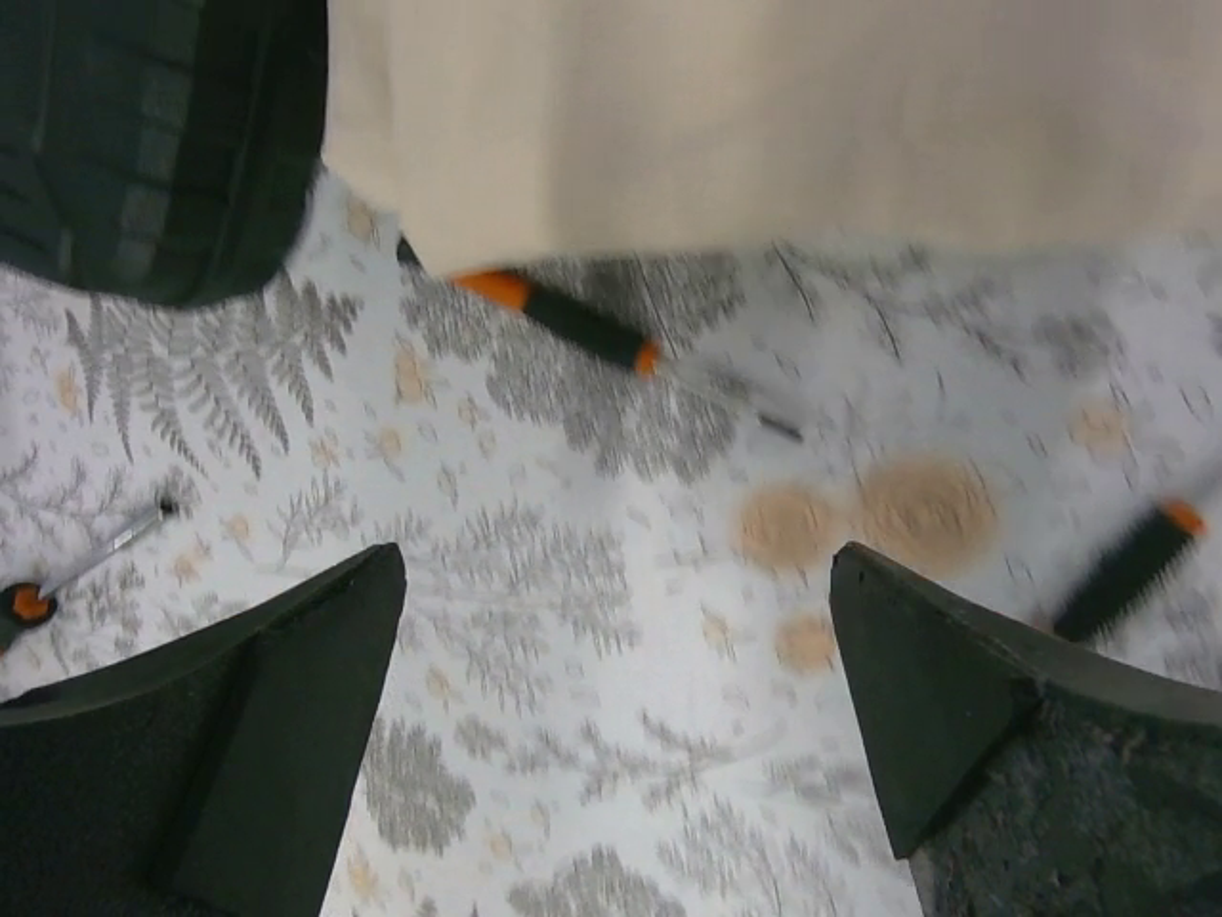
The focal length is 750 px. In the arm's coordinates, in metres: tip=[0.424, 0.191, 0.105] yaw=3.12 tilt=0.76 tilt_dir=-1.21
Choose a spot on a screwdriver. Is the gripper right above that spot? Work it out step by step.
Screwdriver: pixel (27, 602)
Going straight down, the gripper lands at: (719, 473)
Offset right in the image ≈ -0.325 m
Offset up in the image ≈ -0.080 m
Image right, in the arm's axes = (cos(yaw), sin(yaw)) = (cos(3.12), sin(3.12)) = (-1.000, 0.022)
Image up, in the arm's axes = (-sin(yaw), cos(yaw)) = (-0.022, -1.000)
Move = offset right × image right + offset up × image up = -0.325 × (-1.000, 0.022) + (-0.080) × (-0.022, -1.000) = (0.327, 0.073) m
Target = tip + move = (0.424, 0.191) + (0.327, 0.073) = (0.751, 0.264) m
Length of the move = √(0.327² + 0.073²) = 0.335 m
Lined up (within 0.02 m)? 0.335 ≥ 0.02, so no
